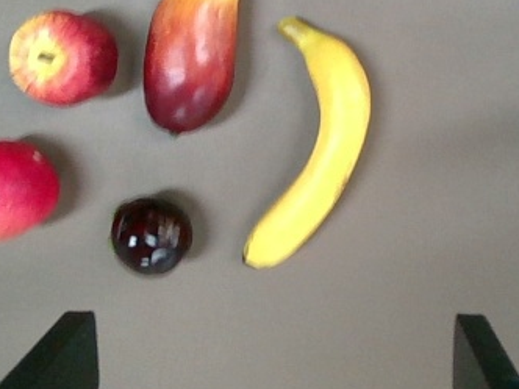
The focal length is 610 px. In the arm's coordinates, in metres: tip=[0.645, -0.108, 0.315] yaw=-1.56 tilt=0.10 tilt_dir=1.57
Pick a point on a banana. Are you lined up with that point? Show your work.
Banana: pixel (321, 149)
Going straight down, the gripper lands at: (336, 169)
Gap right in the picture ≈ -0.011 m
Gap up in the picture ≈ 0.014 m
Picture right, in the arm's axes = (cos(yaw), sin(yaw)) = (cos(-1.56), sin(-1.56)) = (0.011, -1.000)
Picture up, in the arm's axes = (-sin(yaw), cos(yaw)) = (1.000, 0.011)
Move = gap right × picture right + gap up × picture up = -0.011 × (0.011, -1.000) + 0.014 × (1.000, 0.011) = (0.014, 0.011) m
Goal = tip + move = (0.645, -0.108) + (0.014, 0.011) = (0.659, -0.097) m
Distance to move = √(0.014² + 0.011²) = 0.018 m
Lined up (within 0.02 m)? 0.018 < 0.02, so yes
